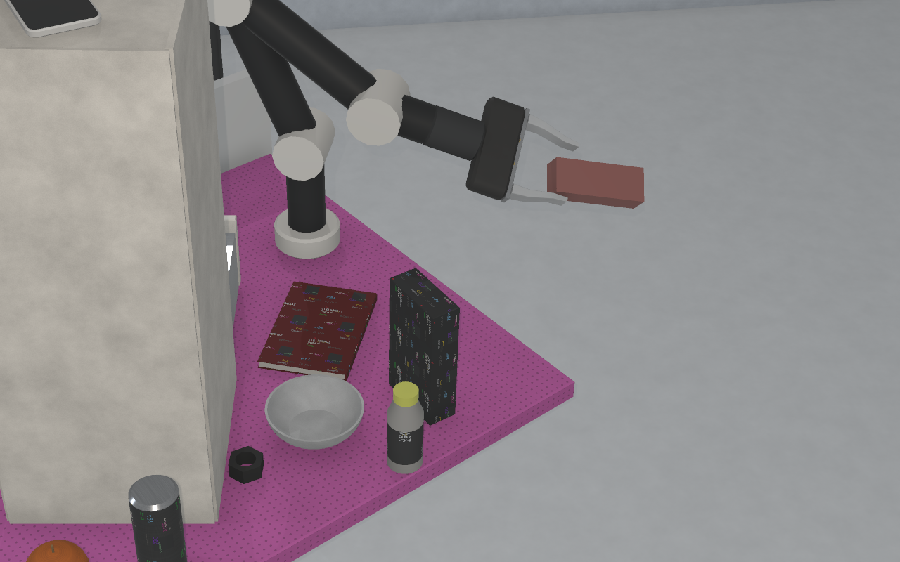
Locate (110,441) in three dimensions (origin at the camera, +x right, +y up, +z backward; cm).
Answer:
(-37.3, -17.6, -162.9)

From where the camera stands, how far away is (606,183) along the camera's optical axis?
2011 mm

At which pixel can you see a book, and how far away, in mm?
[318, 331], 1974 mm

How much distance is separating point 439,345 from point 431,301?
5.5cm

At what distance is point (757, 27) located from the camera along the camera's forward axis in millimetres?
4710

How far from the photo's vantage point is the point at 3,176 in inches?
55.59

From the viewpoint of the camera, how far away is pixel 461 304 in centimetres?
204.7

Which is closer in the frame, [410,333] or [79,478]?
[79,478]

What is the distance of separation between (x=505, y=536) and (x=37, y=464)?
1474 mm

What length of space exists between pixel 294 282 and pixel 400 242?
169.5 cm

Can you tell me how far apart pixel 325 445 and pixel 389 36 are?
116.90 inches

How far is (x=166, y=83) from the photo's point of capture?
1.35m

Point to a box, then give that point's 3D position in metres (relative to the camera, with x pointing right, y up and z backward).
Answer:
(424, 342), at (-0.031, -0.074, -1.786)

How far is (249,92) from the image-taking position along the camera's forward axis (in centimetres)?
225.7

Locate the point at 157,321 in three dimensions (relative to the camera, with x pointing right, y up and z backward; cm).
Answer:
(-30.1, -4.2, -152.6)

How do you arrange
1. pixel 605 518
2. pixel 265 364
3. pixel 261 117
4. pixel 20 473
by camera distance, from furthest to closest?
pixel 605 518 → pixel 261 117 → pixel 265 364 → pixel 20 473

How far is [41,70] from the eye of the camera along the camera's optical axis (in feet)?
4.41

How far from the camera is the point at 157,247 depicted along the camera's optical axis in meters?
1.47

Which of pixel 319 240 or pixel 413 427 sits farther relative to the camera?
pixel 319 240
